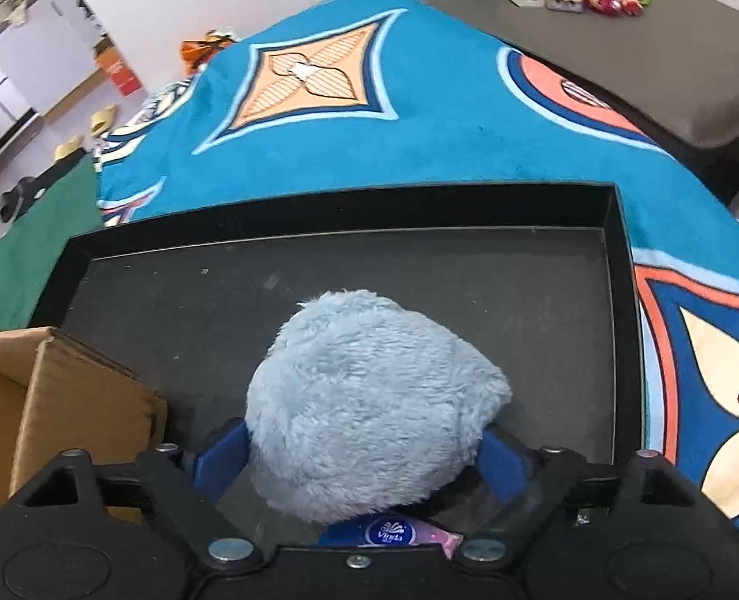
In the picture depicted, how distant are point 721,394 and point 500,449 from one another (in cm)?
13.4

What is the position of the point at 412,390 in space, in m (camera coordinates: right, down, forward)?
(0.012, 0.025, 0.116)

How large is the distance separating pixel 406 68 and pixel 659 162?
0.213 metres

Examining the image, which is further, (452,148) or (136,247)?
(136,247)

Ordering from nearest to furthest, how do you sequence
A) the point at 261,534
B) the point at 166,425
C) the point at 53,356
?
the point at 53,356 < the point at 261,534 < the point at 166,425

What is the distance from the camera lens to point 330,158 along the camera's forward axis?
0.296m

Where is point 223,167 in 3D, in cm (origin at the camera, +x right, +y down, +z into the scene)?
(-12.1, -11.2, 33.5)

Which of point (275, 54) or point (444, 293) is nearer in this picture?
point (444, 293)

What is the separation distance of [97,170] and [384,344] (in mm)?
477

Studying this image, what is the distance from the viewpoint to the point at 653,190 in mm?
202

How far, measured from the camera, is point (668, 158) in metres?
0.211

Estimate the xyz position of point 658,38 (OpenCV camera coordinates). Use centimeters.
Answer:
(31.9, -29.3, 33.0)

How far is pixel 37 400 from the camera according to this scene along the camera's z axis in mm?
143

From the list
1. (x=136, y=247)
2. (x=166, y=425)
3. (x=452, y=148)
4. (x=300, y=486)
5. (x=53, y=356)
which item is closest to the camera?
(x=300, y=486)

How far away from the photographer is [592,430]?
0.527ft

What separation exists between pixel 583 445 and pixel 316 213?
0.595 feet

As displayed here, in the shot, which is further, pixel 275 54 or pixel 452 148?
pixel 275 54

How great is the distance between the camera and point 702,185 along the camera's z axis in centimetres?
20.0

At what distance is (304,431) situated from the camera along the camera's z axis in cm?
11.2

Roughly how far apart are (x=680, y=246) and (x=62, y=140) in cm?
245.3

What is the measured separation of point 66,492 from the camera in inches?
2.77

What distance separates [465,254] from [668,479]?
6.28 inches

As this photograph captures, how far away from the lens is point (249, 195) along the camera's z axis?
1.001 feet
